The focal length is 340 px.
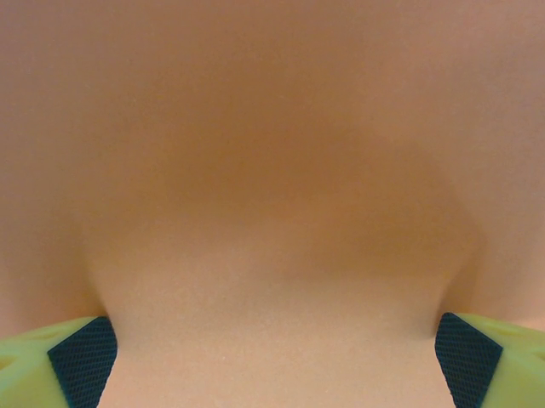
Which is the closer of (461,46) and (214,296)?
(461,46)

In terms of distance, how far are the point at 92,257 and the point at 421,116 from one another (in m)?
0.085

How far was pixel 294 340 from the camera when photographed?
0.096m

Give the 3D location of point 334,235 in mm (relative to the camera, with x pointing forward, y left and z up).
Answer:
(83, -16, -7)

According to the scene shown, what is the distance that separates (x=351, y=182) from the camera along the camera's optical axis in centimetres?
7.8

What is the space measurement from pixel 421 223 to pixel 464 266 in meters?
0.019

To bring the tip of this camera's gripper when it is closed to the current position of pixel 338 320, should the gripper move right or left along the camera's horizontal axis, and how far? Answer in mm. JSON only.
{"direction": "right", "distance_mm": 18}

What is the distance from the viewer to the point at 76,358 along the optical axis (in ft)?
0.258

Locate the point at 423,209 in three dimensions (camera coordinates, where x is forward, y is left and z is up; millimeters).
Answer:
(81, -38, -1)

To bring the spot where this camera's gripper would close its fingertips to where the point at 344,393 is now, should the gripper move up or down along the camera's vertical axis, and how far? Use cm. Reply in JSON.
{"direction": "down", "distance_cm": 2.5}

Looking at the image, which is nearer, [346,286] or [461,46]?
[461,46]

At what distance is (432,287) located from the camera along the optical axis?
0.090 meters

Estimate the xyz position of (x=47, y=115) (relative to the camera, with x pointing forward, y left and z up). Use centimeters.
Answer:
(7.0, 4.7, 1.9)

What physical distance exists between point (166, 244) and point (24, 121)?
0.132 ft

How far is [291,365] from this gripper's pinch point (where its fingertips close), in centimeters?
1.6

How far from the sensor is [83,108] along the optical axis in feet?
0.229

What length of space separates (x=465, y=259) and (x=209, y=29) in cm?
8.3

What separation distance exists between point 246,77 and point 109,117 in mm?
30

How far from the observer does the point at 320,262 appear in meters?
0.086

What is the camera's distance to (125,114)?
71 millimetres

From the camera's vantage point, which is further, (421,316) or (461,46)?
(421,316)

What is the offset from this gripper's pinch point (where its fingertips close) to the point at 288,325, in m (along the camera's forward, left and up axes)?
(0.001, -0.004, 0.001)

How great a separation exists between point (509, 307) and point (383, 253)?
0.043 m

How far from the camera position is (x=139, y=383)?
0.333 feet

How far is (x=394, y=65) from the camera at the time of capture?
68 mm
